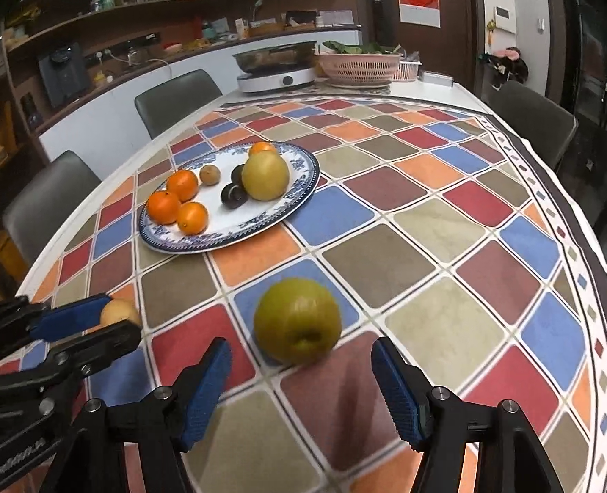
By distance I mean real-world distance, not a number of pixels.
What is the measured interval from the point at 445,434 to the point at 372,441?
7.7 cm

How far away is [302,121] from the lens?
435 millimetres

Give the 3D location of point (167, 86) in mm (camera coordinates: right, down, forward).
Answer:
(-493, -606, 734)

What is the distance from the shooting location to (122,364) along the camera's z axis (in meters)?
0.153

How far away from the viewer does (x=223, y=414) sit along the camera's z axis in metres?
0.126

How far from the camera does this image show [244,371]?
14.6 cm

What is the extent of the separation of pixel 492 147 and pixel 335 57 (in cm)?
42.5

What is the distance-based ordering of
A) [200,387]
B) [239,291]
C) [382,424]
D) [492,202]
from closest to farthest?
1. [200,387]
2. [382,424]
3. [239,291]
4. [492,202]

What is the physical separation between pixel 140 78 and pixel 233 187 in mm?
1197

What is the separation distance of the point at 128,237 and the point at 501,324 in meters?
0.382

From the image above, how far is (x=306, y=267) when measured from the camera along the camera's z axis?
0.198m

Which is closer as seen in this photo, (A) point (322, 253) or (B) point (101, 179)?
(A) point (322, 253)

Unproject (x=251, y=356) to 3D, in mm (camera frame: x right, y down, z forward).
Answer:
(-33, 69, 153)

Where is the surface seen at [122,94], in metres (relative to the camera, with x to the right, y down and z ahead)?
(-0.793, -0.705, 0.805)

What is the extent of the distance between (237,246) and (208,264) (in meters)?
0.030

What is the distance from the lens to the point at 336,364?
0.469 ft

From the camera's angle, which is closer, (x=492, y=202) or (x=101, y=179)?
(x=492, y=202)

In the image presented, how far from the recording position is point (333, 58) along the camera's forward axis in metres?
0.529

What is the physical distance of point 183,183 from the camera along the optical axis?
0.270m

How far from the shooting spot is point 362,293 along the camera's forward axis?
0.175 meters

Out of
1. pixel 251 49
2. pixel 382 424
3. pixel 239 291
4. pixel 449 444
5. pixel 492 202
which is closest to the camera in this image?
pixel 449 444

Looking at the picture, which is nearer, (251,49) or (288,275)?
(288,275)

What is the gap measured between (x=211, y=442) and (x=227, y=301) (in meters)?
0.102
